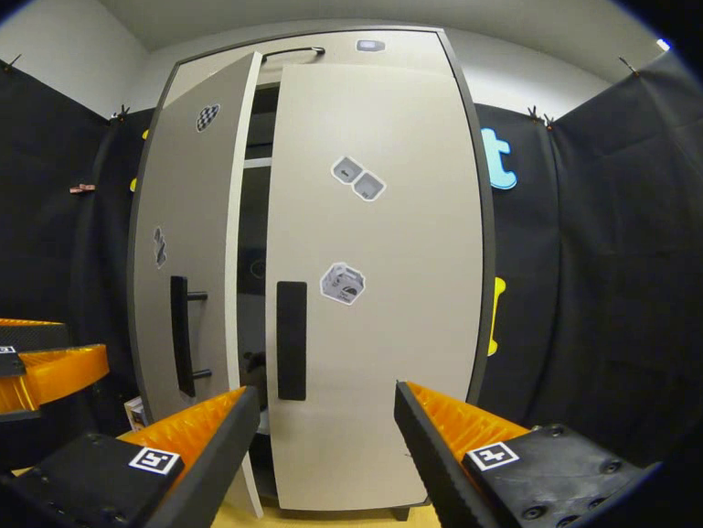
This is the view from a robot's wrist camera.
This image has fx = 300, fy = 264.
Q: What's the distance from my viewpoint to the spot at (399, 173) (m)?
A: I'd say 0.326 meters.
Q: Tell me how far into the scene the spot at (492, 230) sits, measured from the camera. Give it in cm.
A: Its depth is about 32.6 centimeters.
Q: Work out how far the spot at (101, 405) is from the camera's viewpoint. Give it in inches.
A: Looks like 25.6 inches.
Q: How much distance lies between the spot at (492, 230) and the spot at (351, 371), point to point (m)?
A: Approximately 0.253 meters.
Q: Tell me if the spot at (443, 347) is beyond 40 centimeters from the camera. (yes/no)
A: no
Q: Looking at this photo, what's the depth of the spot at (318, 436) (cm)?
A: That's 30.8 centimeters.
